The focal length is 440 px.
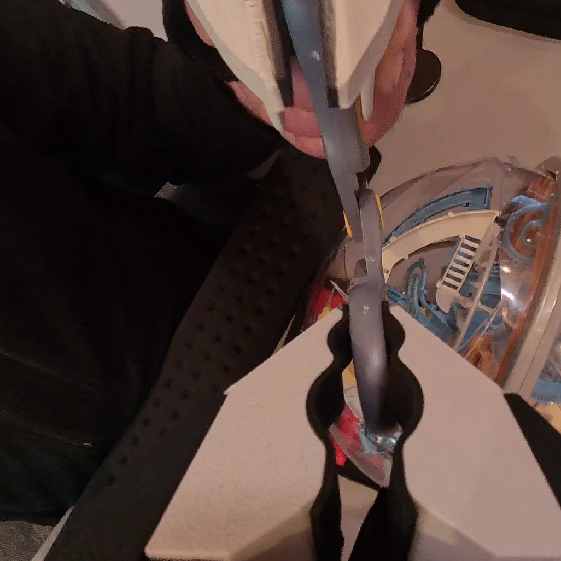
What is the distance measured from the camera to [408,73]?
19.6 cm

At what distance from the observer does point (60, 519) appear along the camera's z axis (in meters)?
0.483

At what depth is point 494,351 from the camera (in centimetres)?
15.5

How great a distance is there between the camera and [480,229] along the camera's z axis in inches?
7.10

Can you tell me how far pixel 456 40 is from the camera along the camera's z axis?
0.463 meters

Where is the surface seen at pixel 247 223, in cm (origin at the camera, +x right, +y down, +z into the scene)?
(-2.6, -5.3, 48.0)

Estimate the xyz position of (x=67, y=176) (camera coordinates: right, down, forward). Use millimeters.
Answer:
(-180, -86, 460)

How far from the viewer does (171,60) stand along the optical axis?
0.463 m

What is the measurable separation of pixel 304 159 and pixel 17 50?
23.7 cm

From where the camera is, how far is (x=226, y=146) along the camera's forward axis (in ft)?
1.628

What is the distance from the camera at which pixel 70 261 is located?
0.423m

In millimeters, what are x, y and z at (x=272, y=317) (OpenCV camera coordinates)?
(-3, 39, 435)

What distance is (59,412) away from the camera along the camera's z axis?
40.9 cm
